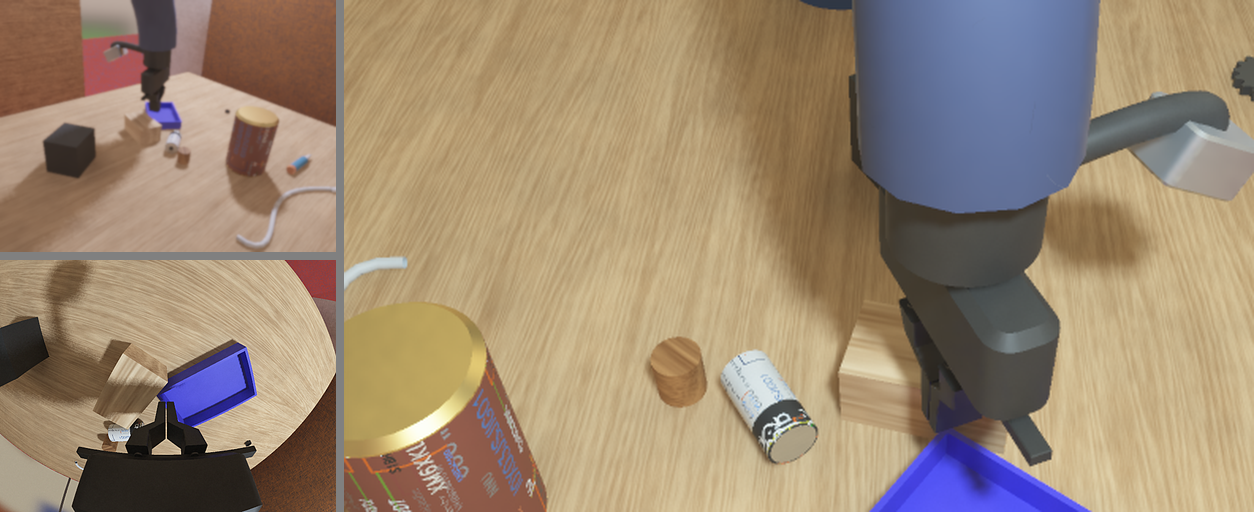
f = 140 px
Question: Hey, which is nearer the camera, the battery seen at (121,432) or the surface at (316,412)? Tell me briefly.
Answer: The battery seen at (121,432), it seems.

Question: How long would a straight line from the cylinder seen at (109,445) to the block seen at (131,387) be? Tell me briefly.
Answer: It comes to 4.9 inches.

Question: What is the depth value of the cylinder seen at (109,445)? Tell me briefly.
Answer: Approximately 7.4 inches.

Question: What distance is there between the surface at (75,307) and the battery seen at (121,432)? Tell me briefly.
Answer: Roughly 6.5 inches in a straight line.

